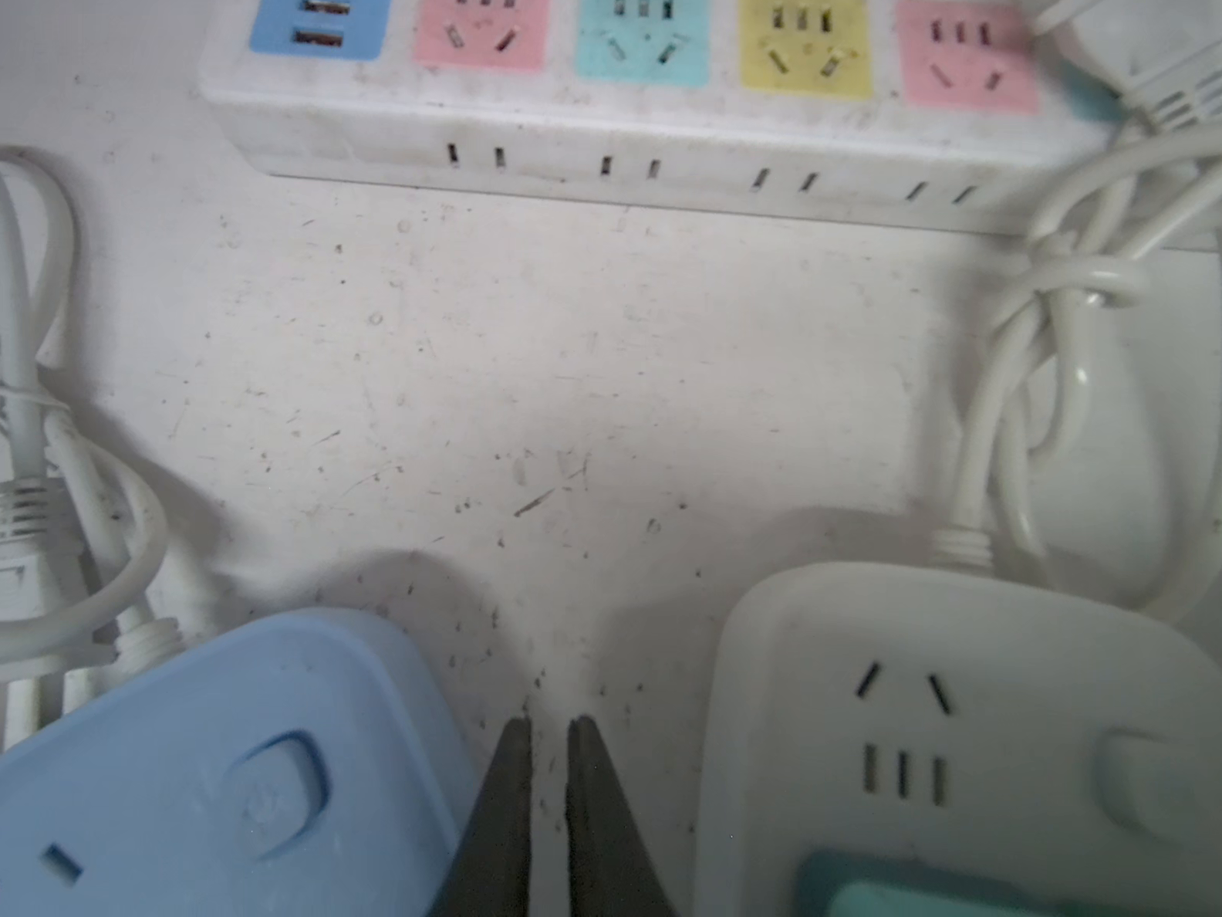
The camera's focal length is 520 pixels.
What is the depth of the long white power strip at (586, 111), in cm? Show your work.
Physical size ~ 22.9 cm
Edge pixels: (214, 111), (1114, 111)
Size in the image = 1114 - 214 = 900 px
Depth = focal length * physical size / size in the image = 520 * 22.9 / 900 = 13.2 cm
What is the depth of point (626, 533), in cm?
13.5
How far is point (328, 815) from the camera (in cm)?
9.4
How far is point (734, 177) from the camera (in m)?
0.142
